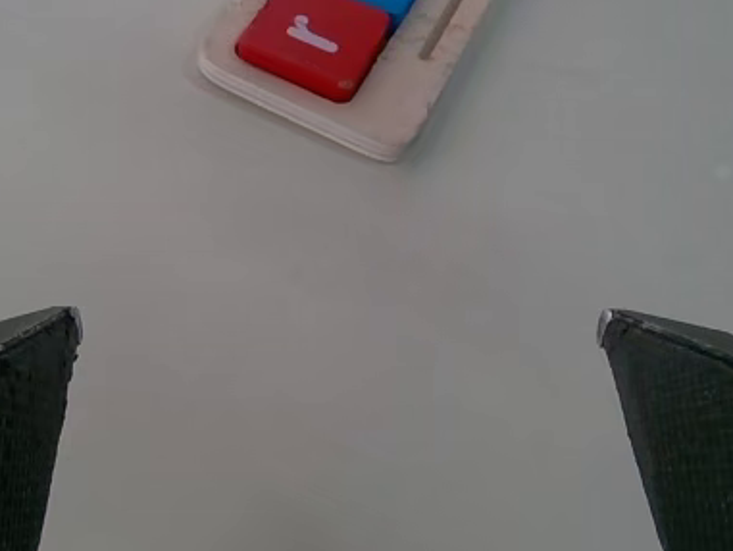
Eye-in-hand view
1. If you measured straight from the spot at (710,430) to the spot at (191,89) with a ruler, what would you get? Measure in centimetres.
About 13.9 centimetres
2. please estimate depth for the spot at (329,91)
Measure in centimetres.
About 18.5 centimetres
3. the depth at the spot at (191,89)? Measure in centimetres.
About 18.0 centimetres
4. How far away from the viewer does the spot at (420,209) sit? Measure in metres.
About 0.176 metres
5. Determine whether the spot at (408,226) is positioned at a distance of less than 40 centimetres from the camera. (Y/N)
Y
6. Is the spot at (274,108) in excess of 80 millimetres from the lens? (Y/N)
Y
